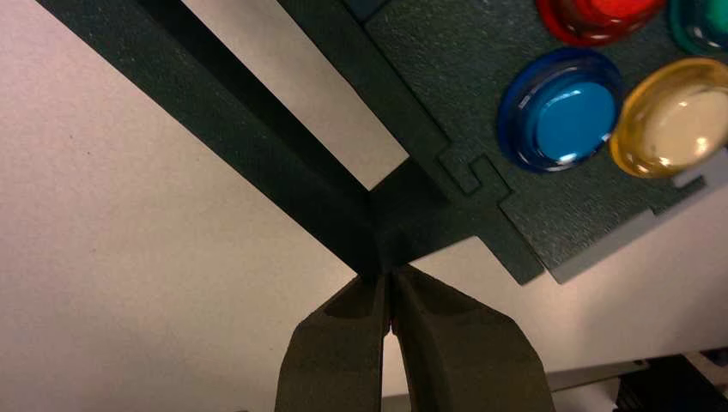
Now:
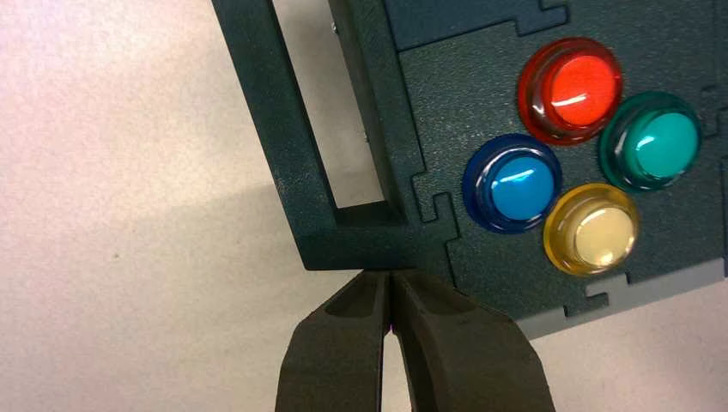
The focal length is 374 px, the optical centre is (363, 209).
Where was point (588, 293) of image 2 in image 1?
moved
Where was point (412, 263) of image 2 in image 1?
moved
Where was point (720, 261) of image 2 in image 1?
out of view
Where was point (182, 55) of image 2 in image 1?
out of view
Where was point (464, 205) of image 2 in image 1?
moved
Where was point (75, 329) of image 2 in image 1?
out of view
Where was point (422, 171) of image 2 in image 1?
moved
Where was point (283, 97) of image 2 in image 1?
moved
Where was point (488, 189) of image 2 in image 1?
moved
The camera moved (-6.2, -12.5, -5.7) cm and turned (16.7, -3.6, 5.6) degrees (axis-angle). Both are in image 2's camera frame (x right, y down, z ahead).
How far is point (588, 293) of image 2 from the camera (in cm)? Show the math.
Match in image 1: it moved, so can't triangulate
Estimated depth ≈ 13.1 cm
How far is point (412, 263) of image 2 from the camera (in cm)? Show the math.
Match in image 1: it moved, so can't triangulate
Estimated depth ≈ 12.4 cm
